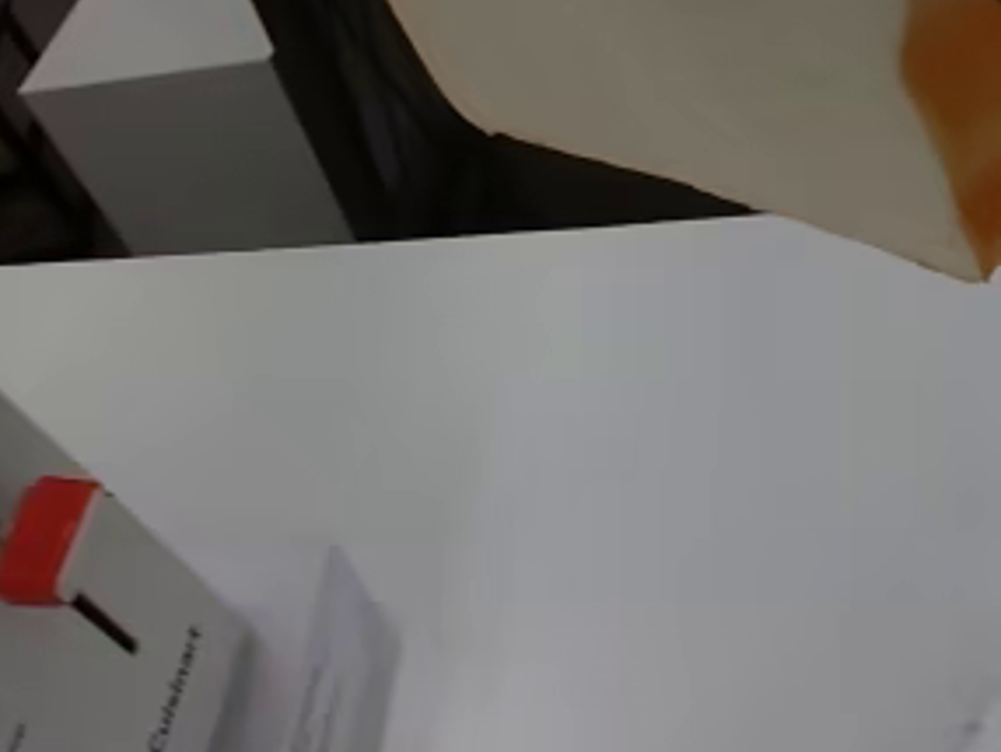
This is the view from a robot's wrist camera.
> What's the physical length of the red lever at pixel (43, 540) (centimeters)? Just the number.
3.5
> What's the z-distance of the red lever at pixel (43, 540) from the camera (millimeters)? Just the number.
283
